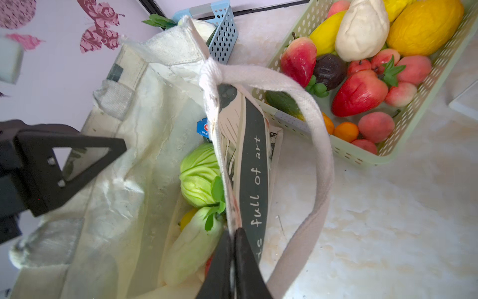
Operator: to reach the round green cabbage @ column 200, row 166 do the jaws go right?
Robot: nope
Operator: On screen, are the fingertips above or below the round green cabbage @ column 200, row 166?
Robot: below
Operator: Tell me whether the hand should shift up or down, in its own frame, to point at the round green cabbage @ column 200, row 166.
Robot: down
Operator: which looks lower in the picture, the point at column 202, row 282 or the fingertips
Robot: the point at column 202, row 282
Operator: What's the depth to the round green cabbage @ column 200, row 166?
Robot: 24.4 cm
